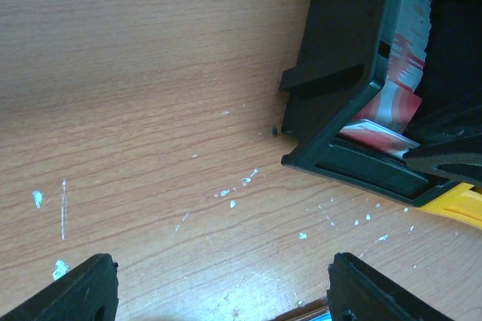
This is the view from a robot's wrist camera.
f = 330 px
If this photo were printed on thin paper and viewed from the front, which side would the black end bin at pixel column 339, row 73 be on, right or left?
Options: left | right
right
When adding a border on one side to centre the black end bin at pixel column 339, row 73, which side is left without a border, right or left?
Options: right | left
left
